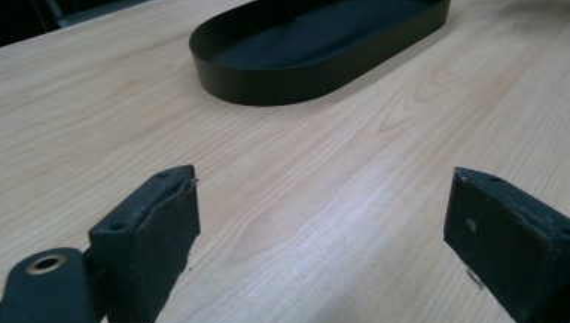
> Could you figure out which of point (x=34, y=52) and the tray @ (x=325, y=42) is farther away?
Farther: point (x=34, y=52)
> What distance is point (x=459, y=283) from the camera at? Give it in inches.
Its depth is about 5.4 in.
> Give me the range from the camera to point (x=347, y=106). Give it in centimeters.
Maybe 24.1 cm.
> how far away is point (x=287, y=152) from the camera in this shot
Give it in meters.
Approximately 0.210 m.
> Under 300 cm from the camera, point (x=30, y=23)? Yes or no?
yes
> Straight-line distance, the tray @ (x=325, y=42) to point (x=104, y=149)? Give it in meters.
About 0.222 m, straight-line.
